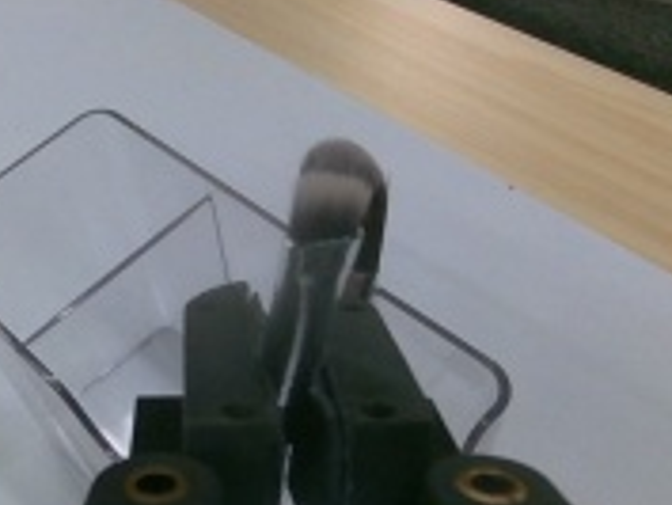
Depth to the spot at column 616, row 13, please. Measure in inches. About 57 inches.
From the camera, how far is the spot at column 85, row 130 in inches? Around 8 inches.
From the camera, how far is the spot at column 153, row 153 in inches? Roughly 8 inches.
Check the photo: how much farther is the spot at column 560, row 24 than the spot at column 616, row 225 in inches? The gap is 43 inches.
What's the depth to the spot at column 396, row 176 in inches? Roughly 13 inches from the viewpoint.
